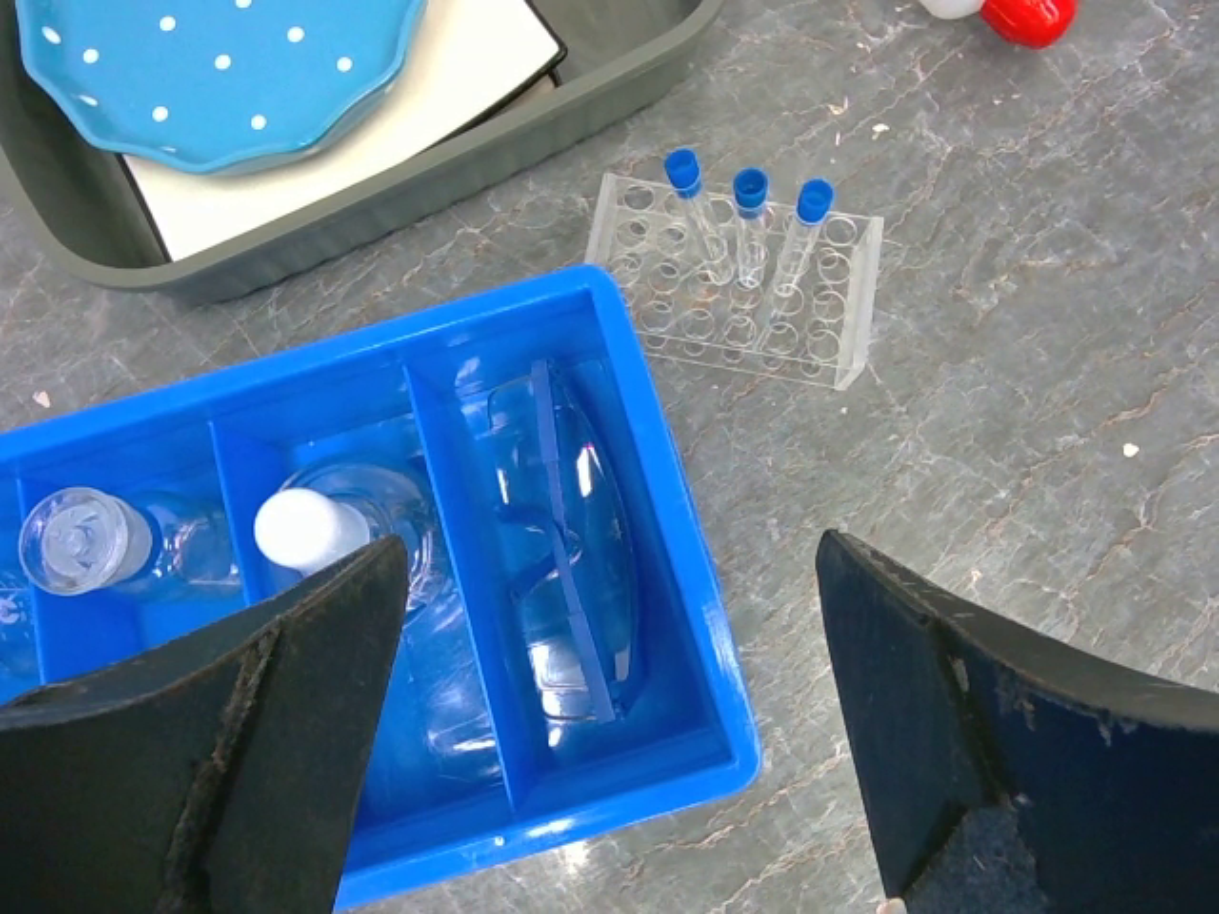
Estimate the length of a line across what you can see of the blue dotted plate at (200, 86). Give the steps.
True span ≈ 15.8 cm
Edges: (42, 86), (387, 86)
Span in the image = 387 − 42 = 345 px
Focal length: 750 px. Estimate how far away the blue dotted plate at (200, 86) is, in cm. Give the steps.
Depth = focal length × true span / span in the image = 750 × 15.8 / 345 = 34.3 cm
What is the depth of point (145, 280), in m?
0.316
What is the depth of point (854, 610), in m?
0.126
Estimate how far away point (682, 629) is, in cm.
31.6
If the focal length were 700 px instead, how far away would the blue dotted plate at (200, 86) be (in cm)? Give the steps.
Depth = focal length × true span / span in the image = 700 × 15.8 / 345 = 32.1 cm
